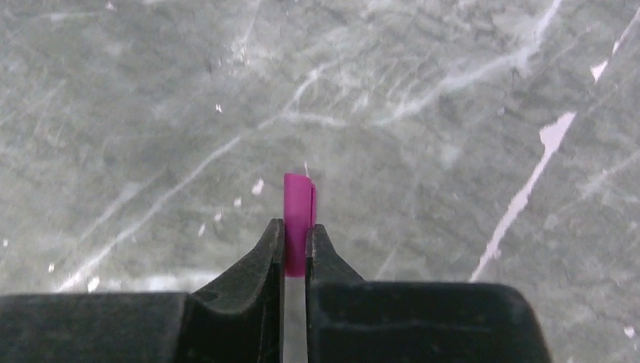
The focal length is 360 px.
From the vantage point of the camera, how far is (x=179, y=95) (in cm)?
16.2

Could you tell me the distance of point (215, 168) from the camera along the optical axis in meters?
0.160

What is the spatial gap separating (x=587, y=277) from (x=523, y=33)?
11.4 cm

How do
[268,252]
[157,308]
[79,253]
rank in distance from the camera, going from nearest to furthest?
[157,308], [268,252], [79,253]

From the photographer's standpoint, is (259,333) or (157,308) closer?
(157,308)

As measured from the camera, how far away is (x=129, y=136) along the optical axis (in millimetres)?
160

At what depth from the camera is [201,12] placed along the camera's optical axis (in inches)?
6.56

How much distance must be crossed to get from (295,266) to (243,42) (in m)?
0.103

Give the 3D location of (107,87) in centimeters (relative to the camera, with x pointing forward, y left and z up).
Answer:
(16.2, 9.7, 4.3)

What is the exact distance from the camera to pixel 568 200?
0.162 metres

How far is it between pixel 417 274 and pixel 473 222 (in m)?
0.034

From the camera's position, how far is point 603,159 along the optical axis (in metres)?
0.164

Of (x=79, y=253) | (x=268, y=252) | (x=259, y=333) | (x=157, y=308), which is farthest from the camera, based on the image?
(x=79, y=253)

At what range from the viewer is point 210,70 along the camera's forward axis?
0.164m

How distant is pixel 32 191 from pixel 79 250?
0.034m

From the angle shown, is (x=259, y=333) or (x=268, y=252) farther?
(x=268, y=252)

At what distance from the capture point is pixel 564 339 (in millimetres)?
156

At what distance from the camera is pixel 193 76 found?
16.4 cm

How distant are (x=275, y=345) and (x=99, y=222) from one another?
104 mm

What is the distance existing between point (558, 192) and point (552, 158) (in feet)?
0.051

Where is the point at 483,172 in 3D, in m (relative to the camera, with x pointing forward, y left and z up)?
(0.162, -0.073, 0.004)

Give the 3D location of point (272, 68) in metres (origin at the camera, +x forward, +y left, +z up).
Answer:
(0.165, 0.022, 0.051)

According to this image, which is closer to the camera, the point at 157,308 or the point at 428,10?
the point at 157,308
